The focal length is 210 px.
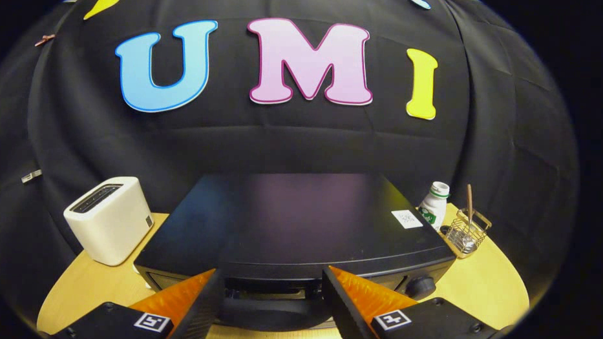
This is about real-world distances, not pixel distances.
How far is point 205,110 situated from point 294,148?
11.41 inches

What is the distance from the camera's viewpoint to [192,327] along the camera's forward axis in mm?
60

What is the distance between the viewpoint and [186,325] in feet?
0.187

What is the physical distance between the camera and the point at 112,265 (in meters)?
0.274

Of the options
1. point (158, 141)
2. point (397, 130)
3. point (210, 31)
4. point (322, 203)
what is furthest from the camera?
point (397, 130)

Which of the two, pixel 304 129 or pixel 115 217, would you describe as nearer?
pixel 115 217

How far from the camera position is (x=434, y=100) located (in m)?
0.654

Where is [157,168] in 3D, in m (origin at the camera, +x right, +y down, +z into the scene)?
(-0.457, -0.013, 0.565)

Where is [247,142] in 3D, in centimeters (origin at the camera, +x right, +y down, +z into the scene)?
(-15.5, -9.2, 59.6)

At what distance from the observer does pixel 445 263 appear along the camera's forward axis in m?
0.163

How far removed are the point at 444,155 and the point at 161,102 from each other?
106.0 centimetres

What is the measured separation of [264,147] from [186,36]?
473mm

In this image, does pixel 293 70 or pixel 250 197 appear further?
pixel 293 70

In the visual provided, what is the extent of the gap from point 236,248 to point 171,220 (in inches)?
3.78

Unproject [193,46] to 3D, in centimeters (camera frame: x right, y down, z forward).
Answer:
(-28.9, -41.5, 45.0)

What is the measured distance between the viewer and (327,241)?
0.632 feet

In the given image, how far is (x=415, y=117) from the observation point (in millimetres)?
661

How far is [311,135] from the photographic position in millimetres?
622

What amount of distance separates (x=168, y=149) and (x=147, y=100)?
0.194m

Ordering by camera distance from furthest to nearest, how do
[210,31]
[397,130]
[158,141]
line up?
[397,130] → [158,141] → [210,31]

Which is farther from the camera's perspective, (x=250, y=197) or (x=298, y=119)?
(x=298, y=119)

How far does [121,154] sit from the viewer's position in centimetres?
51.3

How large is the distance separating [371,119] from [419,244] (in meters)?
0.534
